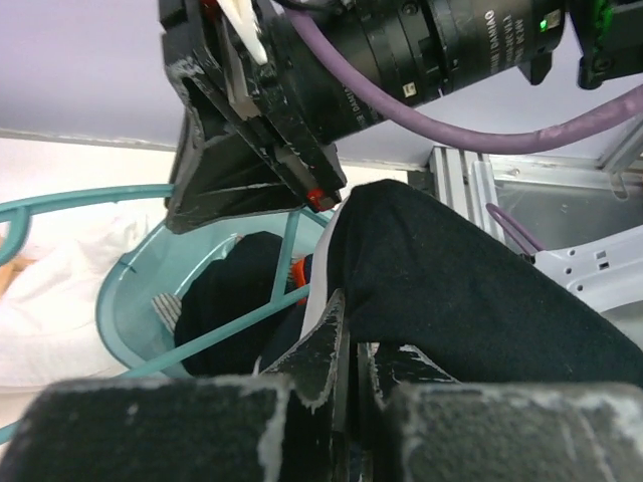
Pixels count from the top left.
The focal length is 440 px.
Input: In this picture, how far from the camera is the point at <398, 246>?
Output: It's 12.9 centimeters away.
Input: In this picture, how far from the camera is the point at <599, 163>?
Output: It's 66.8 centimeters away.
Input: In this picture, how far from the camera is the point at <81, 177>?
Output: It's 61.7 centimeters away.
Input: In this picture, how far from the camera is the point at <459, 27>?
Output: It's 15.2 centimeters away.
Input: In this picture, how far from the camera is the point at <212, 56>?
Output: It's 14.5 centimeters away.
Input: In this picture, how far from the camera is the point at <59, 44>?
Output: It's 56.7 centimeters away.
